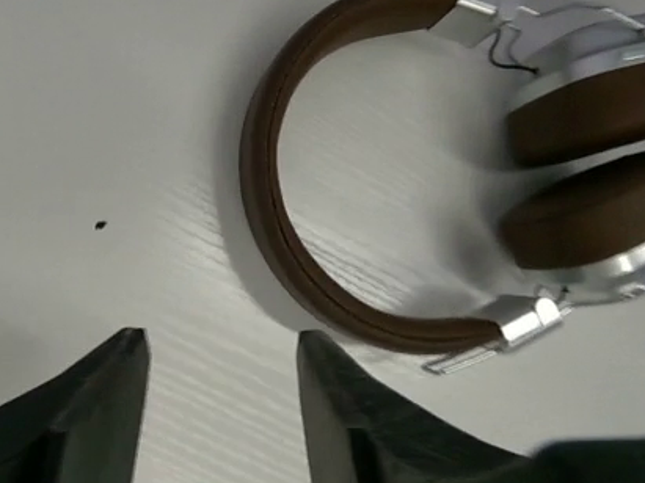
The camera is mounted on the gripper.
### To get the brown headband @ x=393, y=7 sliding toward the headphones @ x=617, y=229, which side of it do I hit, left or right, camera view?
A) right B) left
B) left

### In image pixel coordinates, with x growing rightward, does the brown headband @ x=393, y=7 have a larger x value than the headphones @ x=617, y=229?
A) no B) yes
A) no

